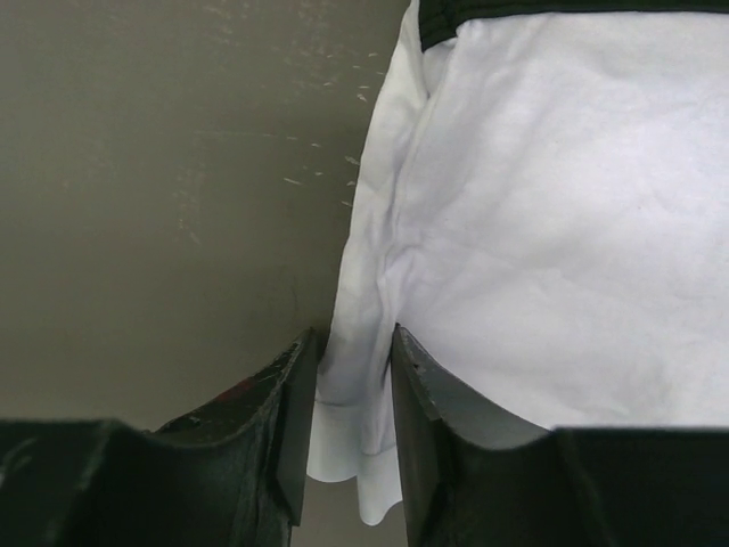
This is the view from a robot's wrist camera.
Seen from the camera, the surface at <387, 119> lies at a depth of 13 cm.
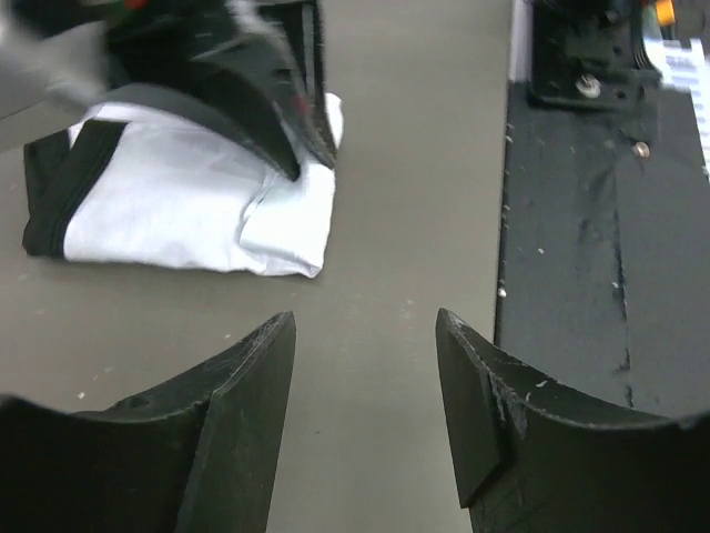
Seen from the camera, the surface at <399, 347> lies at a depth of 21 cm.
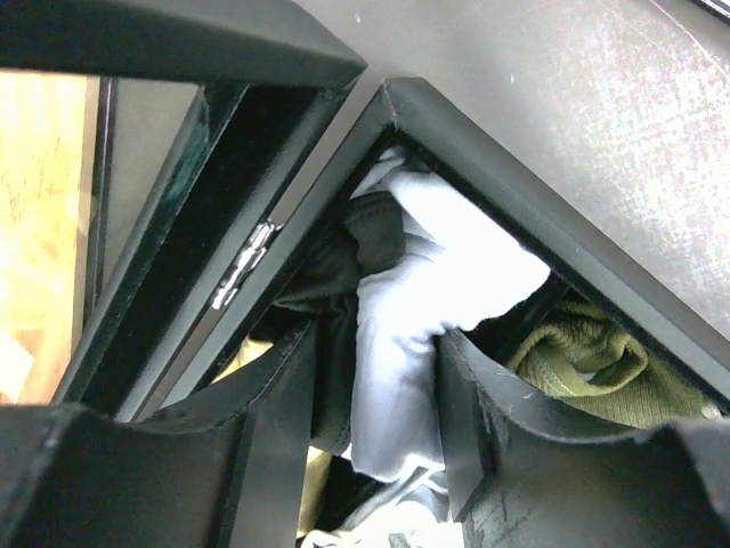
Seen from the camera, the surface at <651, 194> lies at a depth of 16 cm.
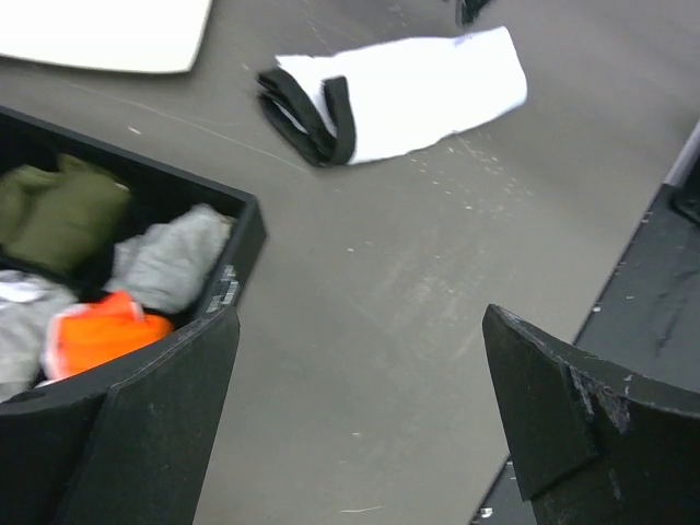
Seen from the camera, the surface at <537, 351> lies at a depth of 10 cm.
